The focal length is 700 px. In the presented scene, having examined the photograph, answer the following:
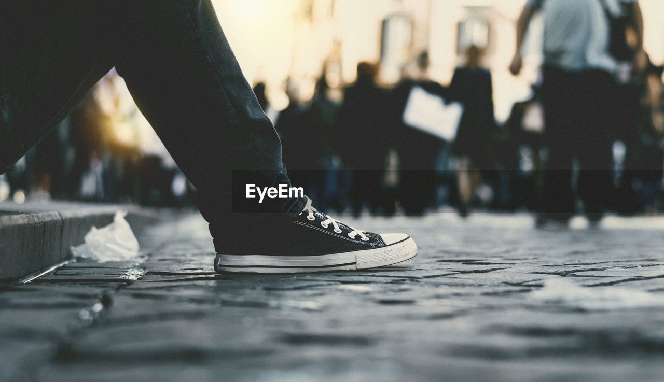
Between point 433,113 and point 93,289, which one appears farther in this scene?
point 433,113

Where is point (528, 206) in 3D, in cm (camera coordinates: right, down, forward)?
(247, 19, 885)

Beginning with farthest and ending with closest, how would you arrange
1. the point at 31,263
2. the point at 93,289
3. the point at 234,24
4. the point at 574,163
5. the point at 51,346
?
the point at 234,24 → the point at 574,163 → the point at 31,263 → the point at 93,289 → the point at 51,346

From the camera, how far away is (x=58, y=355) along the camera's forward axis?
1.04 meters

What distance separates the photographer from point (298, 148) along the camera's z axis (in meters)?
9.31

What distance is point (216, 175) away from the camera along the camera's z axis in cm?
200

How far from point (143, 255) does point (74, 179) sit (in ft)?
16.6

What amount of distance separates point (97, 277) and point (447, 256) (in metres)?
1.44

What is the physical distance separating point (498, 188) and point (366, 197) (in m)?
2.55

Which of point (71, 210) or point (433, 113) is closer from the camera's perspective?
point (71, 210)

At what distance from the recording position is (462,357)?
105 centimetres

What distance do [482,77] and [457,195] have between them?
1.51 m

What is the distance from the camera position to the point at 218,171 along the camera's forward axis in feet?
6.55

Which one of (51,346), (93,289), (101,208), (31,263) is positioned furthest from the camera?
(101,208)

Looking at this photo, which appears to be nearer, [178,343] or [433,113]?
[178,343]

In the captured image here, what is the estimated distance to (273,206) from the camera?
6.89 ft

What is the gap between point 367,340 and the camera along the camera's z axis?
3.81 ft

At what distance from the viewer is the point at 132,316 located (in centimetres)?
133

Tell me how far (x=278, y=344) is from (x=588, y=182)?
5.78 meters

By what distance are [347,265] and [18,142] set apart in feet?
3.33

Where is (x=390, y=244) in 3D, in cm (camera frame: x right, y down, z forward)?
(19, 18, 231)

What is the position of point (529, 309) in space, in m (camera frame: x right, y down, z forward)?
(0.41, 0.25, 1.46)

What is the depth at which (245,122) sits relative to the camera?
1958 mm
